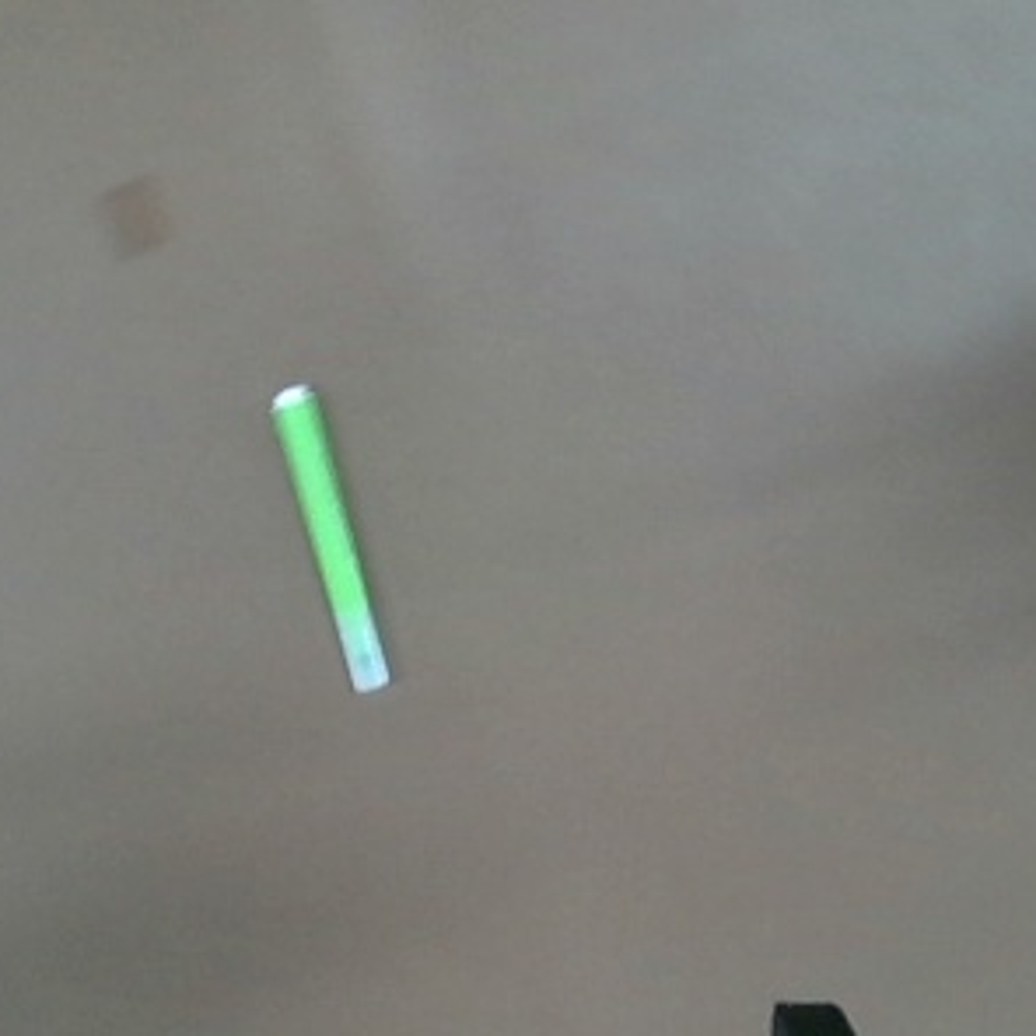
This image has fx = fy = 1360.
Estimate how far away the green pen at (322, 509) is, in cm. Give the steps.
Actual size ≈ 13.6 cm
Endpoints: (291, 387), (369, 692)
Apparent size = √((369 − 291)² + (692 − 387)²) = 315 px
Depth = focal length × actual size / apparent size = 1360 × 13.6 / 315 = 58.7 cm
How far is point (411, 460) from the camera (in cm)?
58.2
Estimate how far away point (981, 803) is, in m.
0.595
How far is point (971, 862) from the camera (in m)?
0.598
